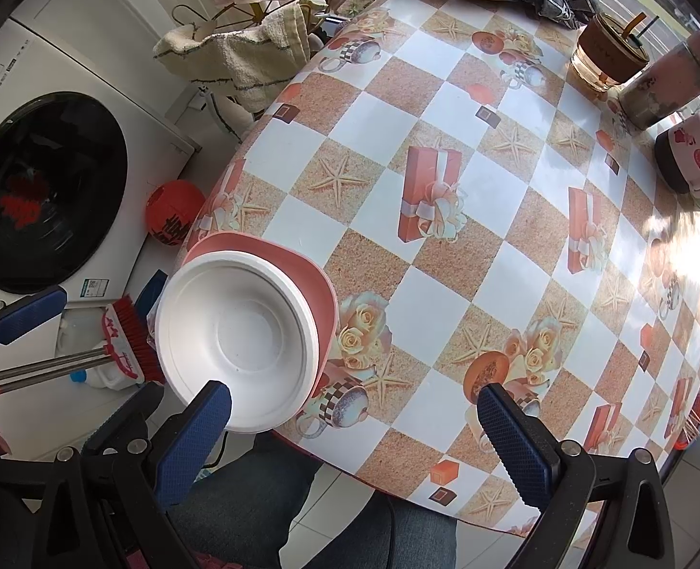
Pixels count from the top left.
Using depth, how far is the surface at <299, 476> from the brush at <126, 345>? (Use "skip" if it's out of view.)
62.7 cm or so.
Checking: how far is the bowl at <239, 340> from my camera right now? (Use "skip" if it's out of view.)
Approximately 23.4 cm.
Need the farther of the pink plate and the surface at <268, 214> from the camera. (Use "skip" if it's out of view.)
The surface at <268, 214> is more distant.
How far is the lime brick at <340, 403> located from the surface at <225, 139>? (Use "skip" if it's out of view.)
skip
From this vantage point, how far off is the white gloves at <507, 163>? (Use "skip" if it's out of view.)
skip
